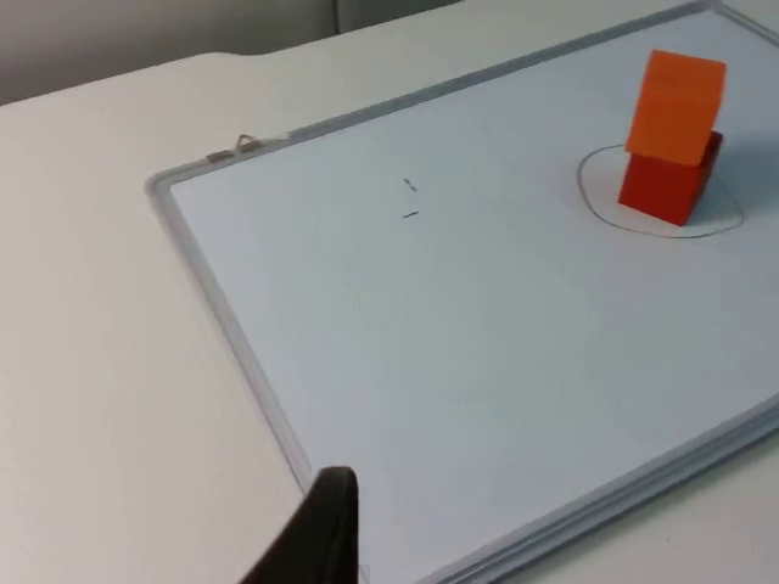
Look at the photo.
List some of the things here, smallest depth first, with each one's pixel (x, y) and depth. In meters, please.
- orange cube: [678, 105]; 0.476 m
- whiteboard: [426, 299]; 0.505 m
- red cube: [660, 189]; 0.524 m

